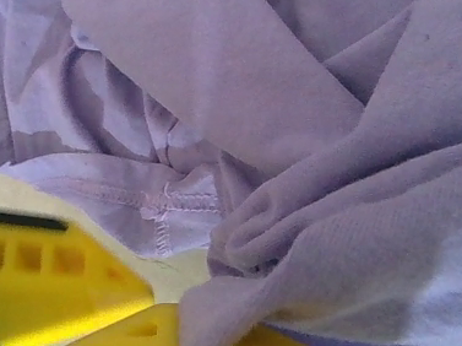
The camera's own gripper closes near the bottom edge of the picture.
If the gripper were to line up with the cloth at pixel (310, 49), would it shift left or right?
Right
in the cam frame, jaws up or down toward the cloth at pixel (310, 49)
Up
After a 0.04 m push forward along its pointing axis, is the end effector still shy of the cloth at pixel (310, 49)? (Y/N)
Y
